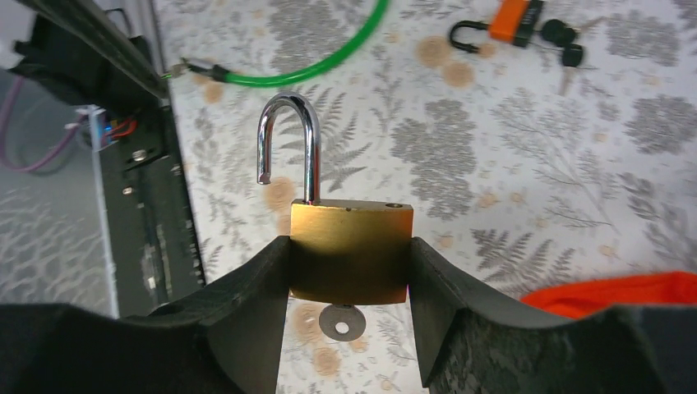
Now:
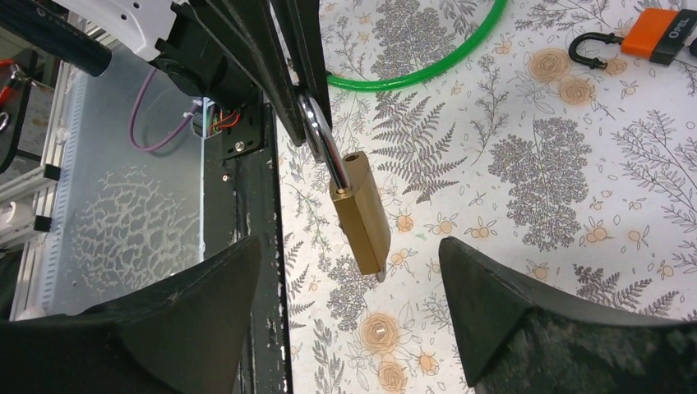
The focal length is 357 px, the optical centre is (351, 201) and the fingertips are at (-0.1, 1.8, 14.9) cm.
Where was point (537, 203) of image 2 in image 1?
[436, 179]
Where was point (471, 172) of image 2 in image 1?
[376, 157]
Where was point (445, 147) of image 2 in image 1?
[350, 135]
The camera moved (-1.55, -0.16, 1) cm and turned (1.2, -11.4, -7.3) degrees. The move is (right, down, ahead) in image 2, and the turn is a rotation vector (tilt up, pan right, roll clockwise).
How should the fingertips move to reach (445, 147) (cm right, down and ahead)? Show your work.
In image 1: (350, 135)
Lens distortion: small, but the point shifts too little to triangulate reliably
Estimated depth ≈ 38.6 cm
Right of the camera = (x - centre x) · depth / focal length = (445 - 351) · 38.6 / 357 = 10.2 cm
Down from the camera = (y - centre y) · depth / focal length = (147 - 201) · 38.6 / 357 = -5.8 cm
From the fingertips = (right, down, depth) - fingertips = (10.2, -5.8, 38.6) - (-0.1, 1.8, 14.9) = (10.3, -7.6, 23.7) cm
Between the fingers? no
